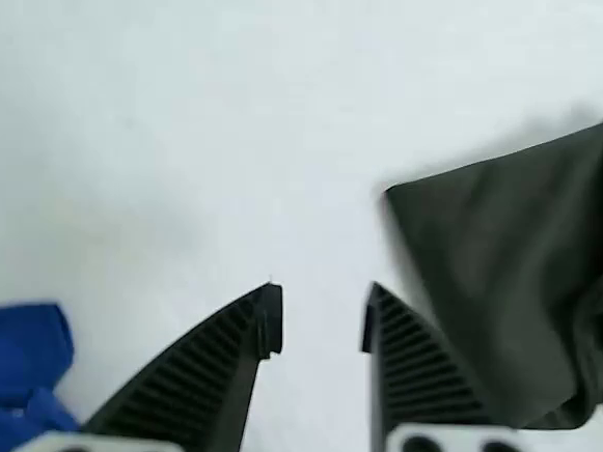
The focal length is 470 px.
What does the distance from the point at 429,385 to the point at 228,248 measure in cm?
19.1

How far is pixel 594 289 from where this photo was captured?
9.64 inches

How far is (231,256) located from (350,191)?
0.077 metres

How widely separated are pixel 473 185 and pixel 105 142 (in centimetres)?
20.9

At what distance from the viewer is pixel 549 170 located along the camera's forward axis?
24.2 cm

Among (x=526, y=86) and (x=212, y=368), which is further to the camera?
(x=526, y=86)

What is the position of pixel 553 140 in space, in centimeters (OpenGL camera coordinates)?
(12.8, 4.4, -23.9)

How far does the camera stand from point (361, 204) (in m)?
0.256

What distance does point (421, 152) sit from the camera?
9.82 inches

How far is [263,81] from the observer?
0.260 metres

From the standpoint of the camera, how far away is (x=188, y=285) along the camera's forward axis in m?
0.275

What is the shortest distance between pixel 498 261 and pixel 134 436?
0.214m

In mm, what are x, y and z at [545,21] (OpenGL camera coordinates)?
(122, 102, -236)

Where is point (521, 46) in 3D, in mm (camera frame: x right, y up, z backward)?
(111, 91, -238)

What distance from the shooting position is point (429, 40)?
9.66 inches

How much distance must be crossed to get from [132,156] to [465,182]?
0.615 ft

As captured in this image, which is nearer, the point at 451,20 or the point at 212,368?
the point at 212,368

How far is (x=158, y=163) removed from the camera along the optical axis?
27.2 centimetres

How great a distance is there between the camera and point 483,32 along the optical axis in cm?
24.1

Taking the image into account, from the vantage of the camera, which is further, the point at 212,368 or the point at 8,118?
the point at 8,118
